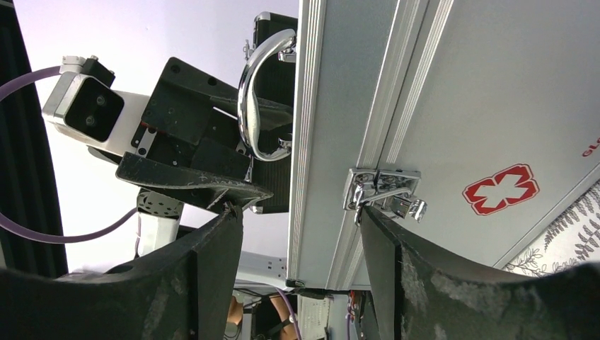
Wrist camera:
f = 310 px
**Where along the depth axis is pixel <444, 64>, counting from the camera?
A: 0.115 m
B: 0.239 m**
A

**Find out if pixel <225, 122> is farther than 0.15 m from the camera
A: Yes
B: No**
A

**distance pixel <444, 64> and pixel <233, 50>
A: 1.388 m
B: 0.800 m
C: 2.408 m
D: 0.461 m**
B

**Pixel <88, 45> is how far from pixel <43, 168>?
A: 0.410 m
B: 1.010 m
C: 0.643 m**
A

**Depth reading at pixel <479, 139>?
A: 0.141 m
B: 0.086 m
C: 0.232 m**
A

**I'd like to know which is nearer the camera: pixel <43, 168> or pixel <88, 45>.
A: pixel <88, 45>
B: pixel <43, 168>**
A

**Is pixel <233, 50> or pixel <221, 275> the nearer one?
A: pixel <233, 50>
B: pixel <221, 275>**
B

**For the log: distance between pixel <225, 122> and pixel <479, 139>?
A: 0.223 m
B: 0.104 m**
A

